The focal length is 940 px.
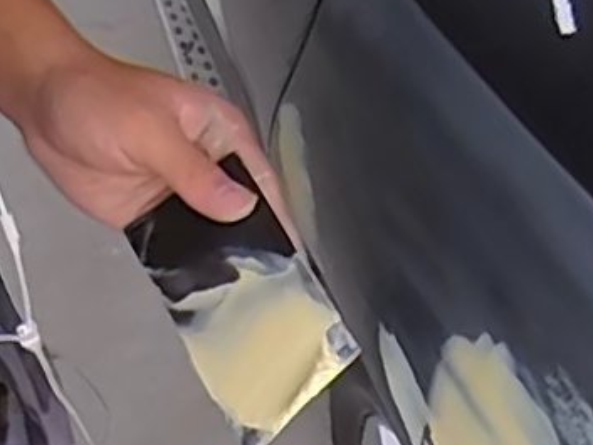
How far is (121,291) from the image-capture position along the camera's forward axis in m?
1.493

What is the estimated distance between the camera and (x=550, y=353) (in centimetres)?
41.0

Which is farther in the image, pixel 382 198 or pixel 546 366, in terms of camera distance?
pixel 382 198

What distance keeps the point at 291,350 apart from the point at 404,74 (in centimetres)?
19.0

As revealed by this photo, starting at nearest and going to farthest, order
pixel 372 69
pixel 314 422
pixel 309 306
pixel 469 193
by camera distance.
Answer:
pixel 309 306 → pixel 469 193 → pixel 372 69 → pixel 314 422

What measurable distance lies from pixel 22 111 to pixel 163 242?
8.6 centimetres

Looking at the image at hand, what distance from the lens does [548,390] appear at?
413 mm

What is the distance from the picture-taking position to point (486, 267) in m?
0.449

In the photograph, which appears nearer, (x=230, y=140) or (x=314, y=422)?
(x=230, y=140)

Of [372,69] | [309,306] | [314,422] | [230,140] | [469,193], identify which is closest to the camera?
[309,306]

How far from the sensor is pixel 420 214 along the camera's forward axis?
50.3cm

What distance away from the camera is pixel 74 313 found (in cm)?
147.1

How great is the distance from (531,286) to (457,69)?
111mm

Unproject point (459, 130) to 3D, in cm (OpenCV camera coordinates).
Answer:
(7.9, -4.5, 45.4)

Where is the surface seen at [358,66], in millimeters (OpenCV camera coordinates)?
(37, -93, 560)

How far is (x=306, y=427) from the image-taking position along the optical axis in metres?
1.399

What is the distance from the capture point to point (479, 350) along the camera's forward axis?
46.1 cm

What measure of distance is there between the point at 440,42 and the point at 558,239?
12.2cm

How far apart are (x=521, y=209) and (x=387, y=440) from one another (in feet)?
1.894

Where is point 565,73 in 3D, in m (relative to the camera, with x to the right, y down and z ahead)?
(0.171, -0.095, 0.589)

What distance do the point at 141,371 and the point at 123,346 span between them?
49 millimetres

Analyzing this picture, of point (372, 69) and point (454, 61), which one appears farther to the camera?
point (372, 69)

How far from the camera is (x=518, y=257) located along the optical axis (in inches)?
16.65
